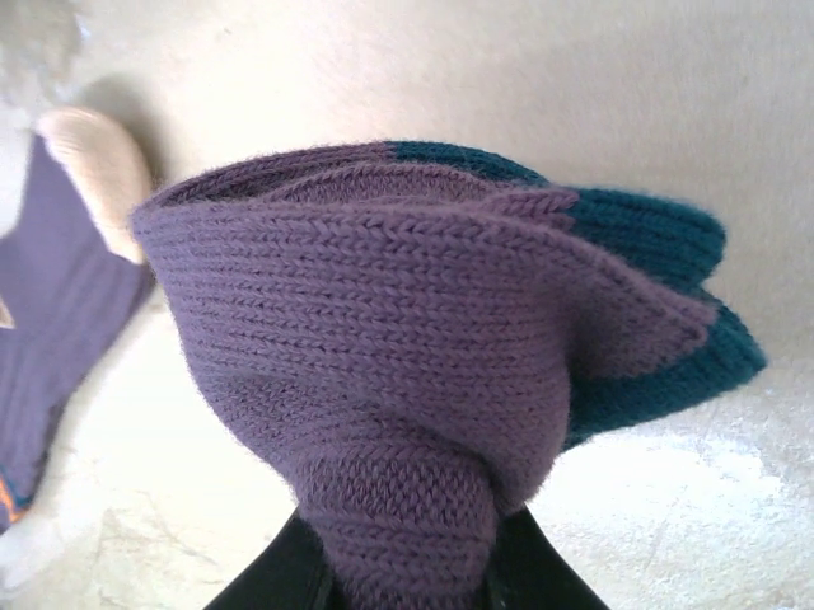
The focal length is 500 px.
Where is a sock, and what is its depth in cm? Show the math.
Location: (103, 162)
Edge pixels: (81, 196), (142, 158)
Apparent size = √((142 − 81)² + (196 − 158)²) = 72 px
Actual size ≈ 2.5 cm
Distance = focal length × actual size ÷ apparent size = 500 × 2.5 ÷ 72 = 17.4 cm
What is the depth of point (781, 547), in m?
0.117
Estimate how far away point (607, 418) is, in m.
0.073
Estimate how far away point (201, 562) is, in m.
0.239
